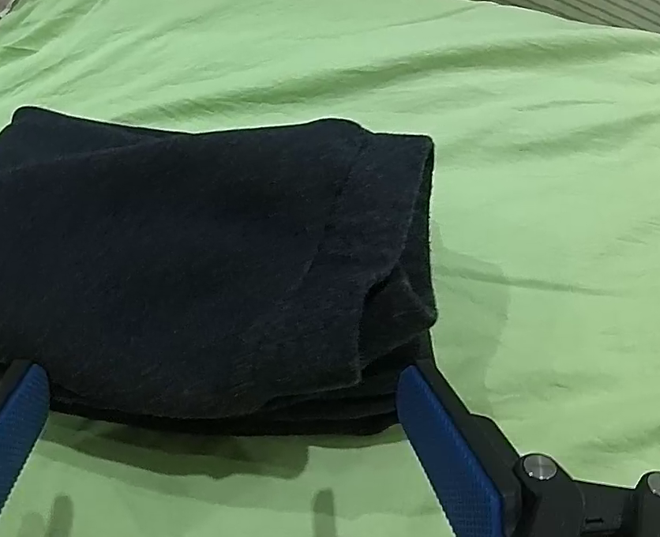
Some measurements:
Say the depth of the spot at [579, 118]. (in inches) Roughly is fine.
11 in
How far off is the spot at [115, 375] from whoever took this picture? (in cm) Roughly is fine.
14 cm
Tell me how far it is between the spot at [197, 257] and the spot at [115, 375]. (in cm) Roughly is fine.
5 cm
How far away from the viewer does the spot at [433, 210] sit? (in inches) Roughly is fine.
10 in
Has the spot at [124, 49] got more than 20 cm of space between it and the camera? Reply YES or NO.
YES
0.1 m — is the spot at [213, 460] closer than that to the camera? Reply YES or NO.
NO
